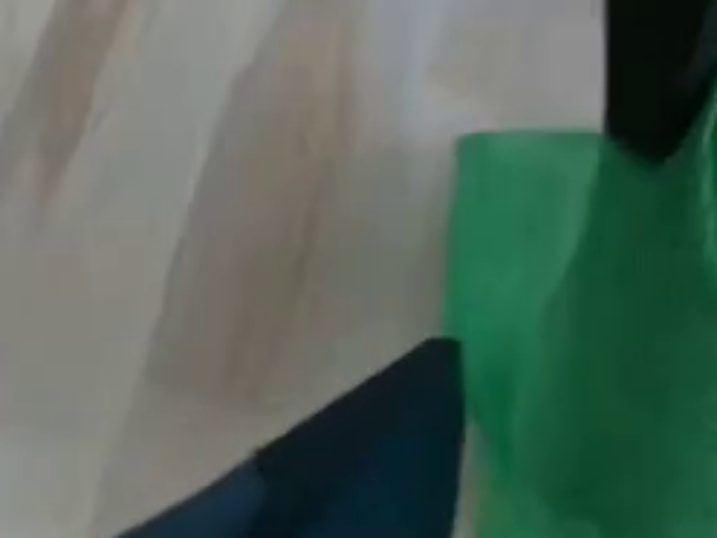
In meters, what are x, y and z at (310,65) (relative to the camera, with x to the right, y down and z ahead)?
(-0.011, -0.051, 0.240)

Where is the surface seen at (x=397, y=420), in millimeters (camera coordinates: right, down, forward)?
(4, 13, 85)

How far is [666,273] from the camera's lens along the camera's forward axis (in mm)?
114

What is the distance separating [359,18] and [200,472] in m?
0.116

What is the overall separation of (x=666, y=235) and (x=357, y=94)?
0.136 metres

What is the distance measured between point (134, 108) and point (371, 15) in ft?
0.203

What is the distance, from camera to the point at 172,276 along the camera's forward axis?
0.224m

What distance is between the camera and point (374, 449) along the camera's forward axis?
0.260 ft

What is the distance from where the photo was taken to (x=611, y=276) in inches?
4.75

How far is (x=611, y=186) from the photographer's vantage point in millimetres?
121

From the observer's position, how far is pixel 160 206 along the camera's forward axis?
0.228 m

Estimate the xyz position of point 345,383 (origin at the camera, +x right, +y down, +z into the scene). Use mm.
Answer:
(-2, 25, 219)

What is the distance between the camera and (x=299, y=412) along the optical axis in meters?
0.217

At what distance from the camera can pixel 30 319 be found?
220 mm

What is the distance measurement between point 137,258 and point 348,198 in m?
0.048

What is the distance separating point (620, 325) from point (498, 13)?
0.149 meters

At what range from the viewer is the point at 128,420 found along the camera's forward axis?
215 millimetres

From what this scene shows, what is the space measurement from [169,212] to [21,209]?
0.030 m
